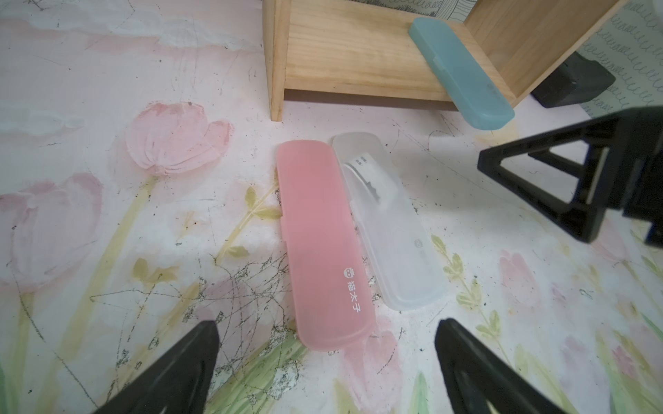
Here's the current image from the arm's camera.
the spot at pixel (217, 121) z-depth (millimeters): 299
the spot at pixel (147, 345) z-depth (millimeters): 184
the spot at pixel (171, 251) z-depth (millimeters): 219
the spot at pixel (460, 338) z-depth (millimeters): 82
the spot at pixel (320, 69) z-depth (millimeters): 290
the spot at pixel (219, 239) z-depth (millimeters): 233
